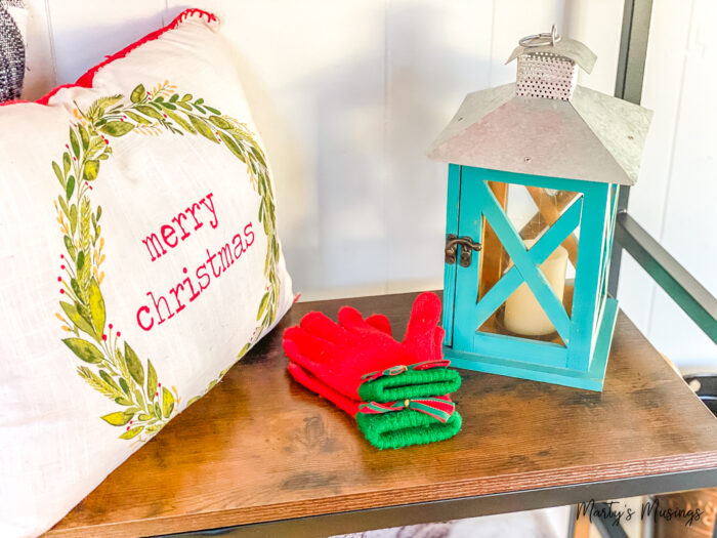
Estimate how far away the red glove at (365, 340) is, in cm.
88.0
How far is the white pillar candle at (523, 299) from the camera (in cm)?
90.0
